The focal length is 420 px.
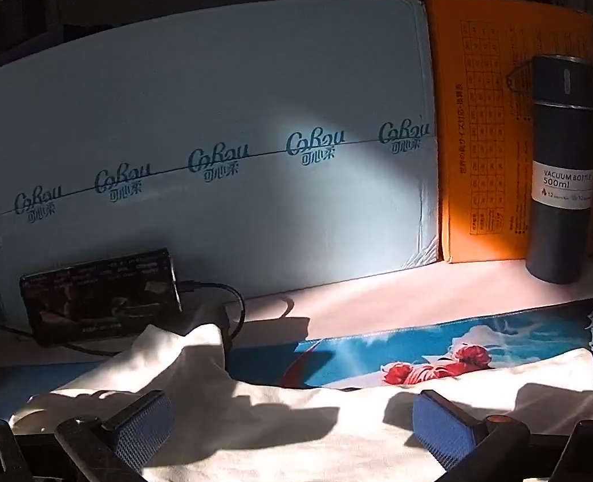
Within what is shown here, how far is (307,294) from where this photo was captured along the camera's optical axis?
39.4 cm

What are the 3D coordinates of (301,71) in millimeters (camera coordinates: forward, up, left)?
(340, 144, -4)

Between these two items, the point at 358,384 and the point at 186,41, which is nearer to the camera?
the point at 358,384

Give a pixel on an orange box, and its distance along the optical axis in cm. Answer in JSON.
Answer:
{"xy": [481, 131], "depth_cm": 37.9}

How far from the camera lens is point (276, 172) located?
0.36 meters

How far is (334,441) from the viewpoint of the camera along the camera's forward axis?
0.692 feet

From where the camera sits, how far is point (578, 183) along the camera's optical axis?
12.71 inches

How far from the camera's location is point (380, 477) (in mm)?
185

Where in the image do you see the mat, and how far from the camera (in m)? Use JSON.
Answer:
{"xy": [418, 353], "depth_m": 0.283}

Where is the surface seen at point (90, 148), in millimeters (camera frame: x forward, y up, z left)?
(322, 82, 170)

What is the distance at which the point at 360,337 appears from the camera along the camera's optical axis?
1.025 ft

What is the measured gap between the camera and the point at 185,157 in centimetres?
34.1

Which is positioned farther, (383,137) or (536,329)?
(383,137)

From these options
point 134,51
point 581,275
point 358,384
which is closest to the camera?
point 358,384

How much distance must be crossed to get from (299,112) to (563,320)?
27.9 cm

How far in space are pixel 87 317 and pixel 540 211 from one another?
426mm

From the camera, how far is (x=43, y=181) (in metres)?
0.32

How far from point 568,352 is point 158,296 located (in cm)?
31.7

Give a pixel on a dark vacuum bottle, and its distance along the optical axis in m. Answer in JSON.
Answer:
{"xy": [561, 171], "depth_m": 0.327}

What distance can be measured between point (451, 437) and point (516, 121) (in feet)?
1.22
